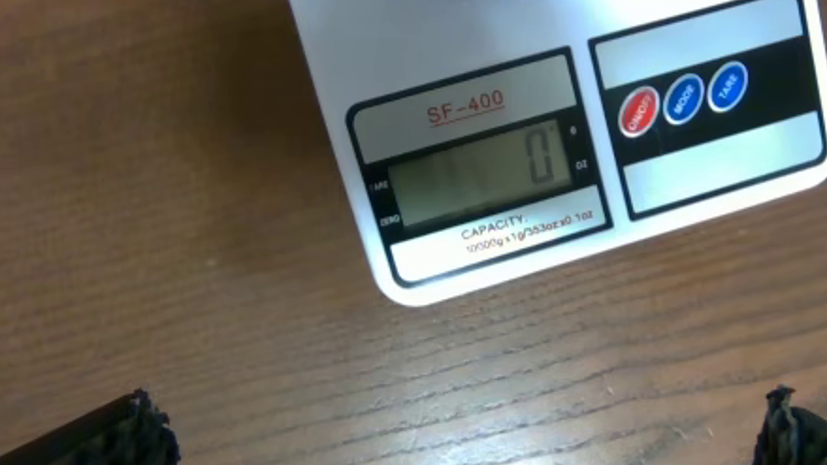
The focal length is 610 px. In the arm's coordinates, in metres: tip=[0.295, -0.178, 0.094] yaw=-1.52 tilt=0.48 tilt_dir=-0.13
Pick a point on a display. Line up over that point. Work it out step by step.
Display: pixel (490, 174)
Where the gripper would land: (435, 334)
Error right in the picture ≈ 0.015 m
Error up in the picture ≈ 0.050 m
Picture right, in the arm's axes = (cos(yaw), sin(yaw)) = (cos(-1.52), sin(-1.52)) = (0.051, -0.999)
Picture up, in the arm's axes = (-sin(yaw), cos(yaw)) = (0.999, 0.051)
Move = error right × picture right + error up × picture up = 0.015 × (0.051, -0.999) + 0.050 × (0.999, 0.051) = (0.051, -0.012) m
New position = tip + move = (0.295, -0.178) + (0.051, -0.012) = (0.346, -0.190) m
Length of the move = √(0.051² + (-0.012)²) = 0.052 m
Already lined up (within 0.02 m)? 0.052 ≥ 0.02, so no
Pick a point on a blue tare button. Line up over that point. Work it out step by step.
Blue tare button: pixel (729, 83)
Where the gripper would land: (435, 334)
Error right in the picture ≈ 0.087 m
Error up in the picture ≈ 0.079 m
Picture right, in the arm's axes = (cos(yaw), sin(yaw)) = (cos(-1.52), sin(-1.52)) = (0.051, -0.999)
Picture up, in the arm's axes = (-sin(yaw), cos(yaw)) = (0.999, 0.051)
Move = error right × picture right + error up × picture up = 0.087 × (0.051, -0.999) + 0.079 × (0.999, 0.051) = (0.083, -0.083) m
New position = tip + move = (0.295, -0.178) + (0.083, -0.083) = (0.378, -0.261) m
Length of the move = √(0.083² + (-0.083)²) = 0.117 m
Already lined up (within 0.02 m)? 0.117 ≥ 0.02, so no
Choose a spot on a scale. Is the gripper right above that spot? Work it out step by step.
Scale: pixel (569, 64)
Where the gripper would land: (435, 334)
Error right in the picture ≈ 0.037 m
Error up in the picture ≈ 0.082 m
Picture right, in the arm's axes = (cos(yaw), sin(yaw)) = (cos(-1.52), sin(-1.52)) = (0.051, -0.999)
Picture up, in the arm's axes = (-sin(yaw), cos(yaw)) = (0.999, 0.051)
Move = error right × picture right + error up × picture up = 0.037 × (0.051, -0.999) + 0.082 × (0.999, 0.051) = (0.084, -0.033) m
New position = tip + move = (0.295, -0.178) + (0.084, -0.033) = (0.379, -0.211) m
Length of the move = √(0.084² + (-0.033)²) = 0.090 m
Lined up (within 0.02 m)? 0.090 ≥ 0.02, so no
